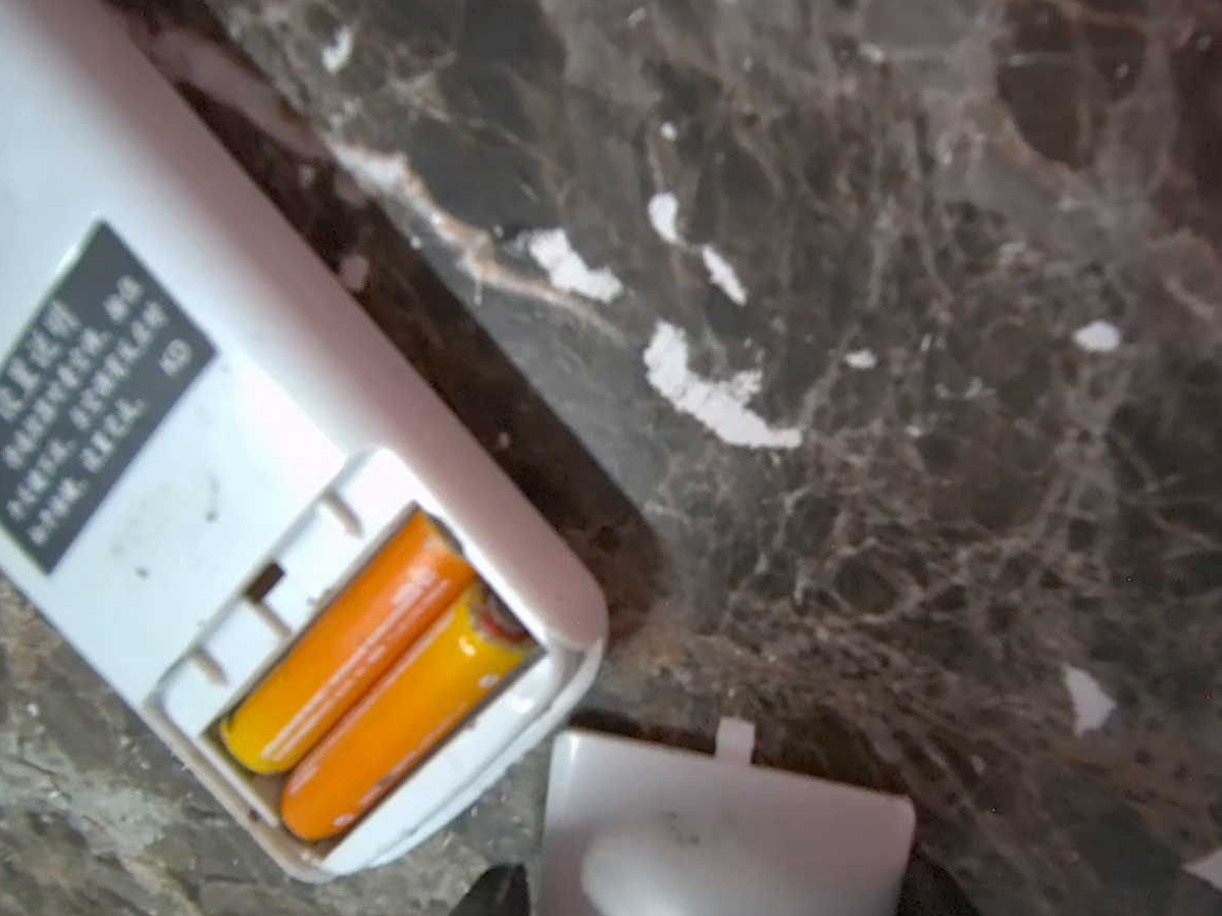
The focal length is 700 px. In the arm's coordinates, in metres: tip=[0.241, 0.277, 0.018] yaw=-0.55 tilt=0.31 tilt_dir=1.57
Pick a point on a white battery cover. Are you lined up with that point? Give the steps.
White battery cover: pixel (730, 832)
Going straight down, the gripper lands at: (697, 908)
Error right in the image ~ 0.005 m
Error up in the image ~ 0.013 m
Image right, in the arm's axes = (cos(yaw), sin(yaw)) = (cos(-0.55), sin(-0.55)) = (0.853, -0.523)
Image up, in the arm's axes = (-sin(yaw), cos(yaw)) = (0.523, 0.853)
Move = error right * image right + error up * image up = 0.005 * (0.853, -0.523) + 0.013 * (0.523, 0.853) = (0.011, 0.008) m
New position = tip + move = (0.241, 0.277) + (0.011, 0.008) = (0.252, 0.285) m
Distance to move = sqrt(0.011**2 + 0.008**2) = 0.014 m
Lined up (within 0.02 m)? 0.014 < 0.02, so yes
